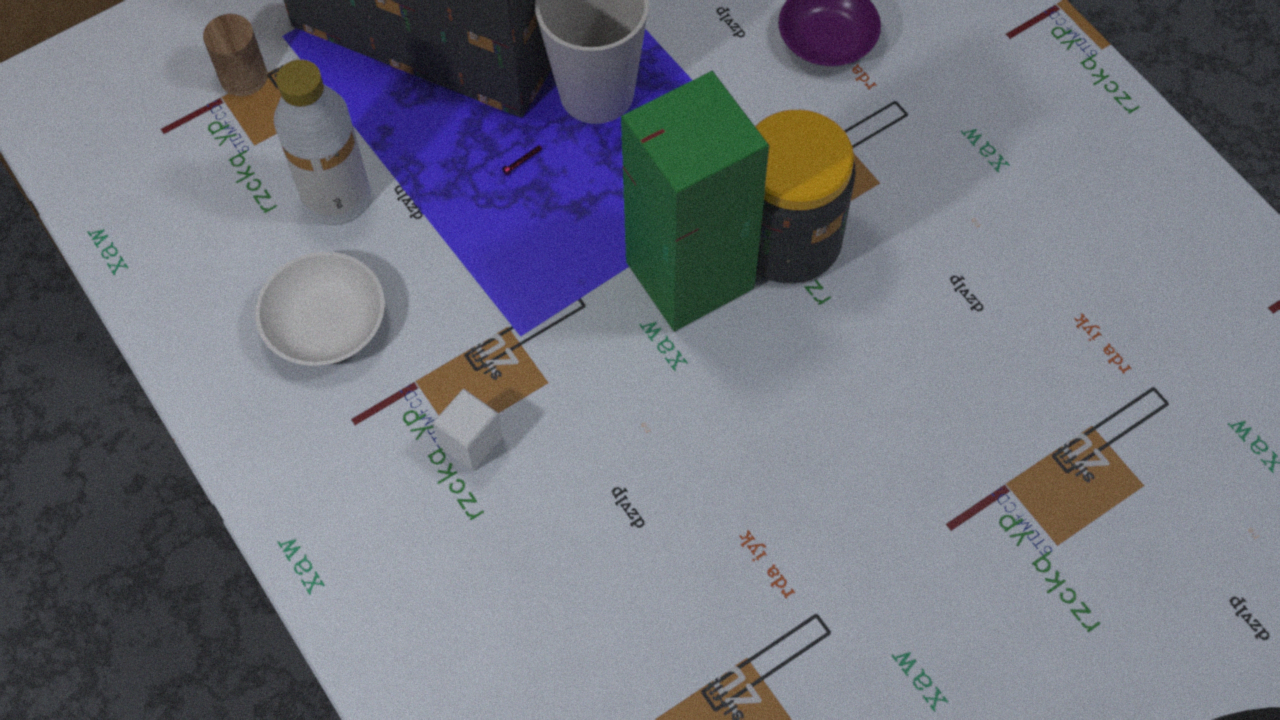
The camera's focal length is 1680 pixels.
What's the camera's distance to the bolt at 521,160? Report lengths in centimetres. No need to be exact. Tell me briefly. Looks like 128 centimeters.
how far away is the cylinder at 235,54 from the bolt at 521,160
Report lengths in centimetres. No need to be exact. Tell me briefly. 23 centimeters or so.
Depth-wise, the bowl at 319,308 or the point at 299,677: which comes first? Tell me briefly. Closer: the bowl at 319,308
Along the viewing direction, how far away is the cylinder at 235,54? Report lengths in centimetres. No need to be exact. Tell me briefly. 127 centimeters or so.
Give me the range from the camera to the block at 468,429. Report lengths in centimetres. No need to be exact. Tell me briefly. Looks like 114 centimeters.
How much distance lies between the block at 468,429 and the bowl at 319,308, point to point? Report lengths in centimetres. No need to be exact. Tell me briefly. Estimated: 17 centimeters.
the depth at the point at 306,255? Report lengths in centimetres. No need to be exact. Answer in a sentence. The depth is 122 centimeters.
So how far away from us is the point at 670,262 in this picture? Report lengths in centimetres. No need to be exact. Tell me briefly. 113 centimeters.
